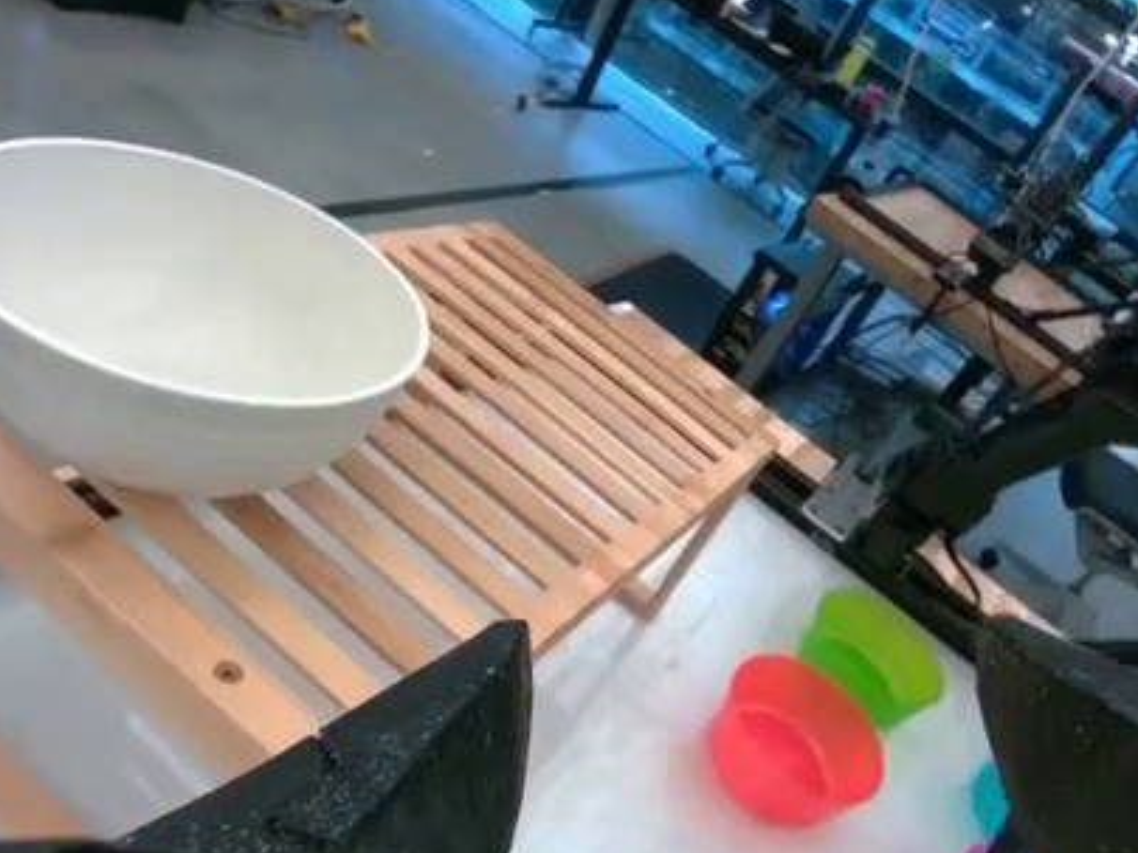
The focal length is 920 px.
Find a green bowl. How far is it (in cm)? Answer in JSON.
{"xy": [866, 646], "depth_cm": 74.7}
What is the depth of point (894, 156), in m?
4.464
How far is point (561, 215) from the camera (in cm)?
354.1
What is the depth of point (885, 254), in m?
2.096
